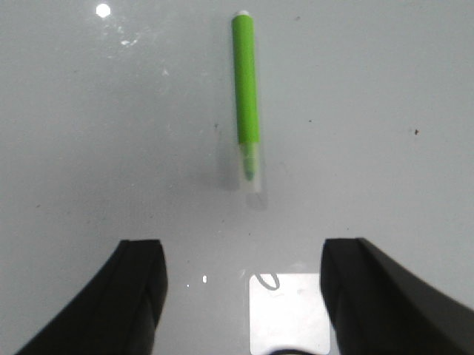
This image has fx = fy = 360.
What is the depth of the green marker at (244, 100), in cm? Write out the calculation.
Actual size ≈ 1.6 cm
Edge pixels: (235, 101), (256, 100)
Size in the image = √((256 − 235)² + (101 − 100)²) = 21 px
Distance = focal length × actual size / size in the image = 360 × 1.6 / 21 = 27.4 cm
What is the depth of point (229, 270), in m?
0.267
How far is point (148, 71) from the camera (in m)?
0.281
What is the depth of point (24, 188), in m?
0.267
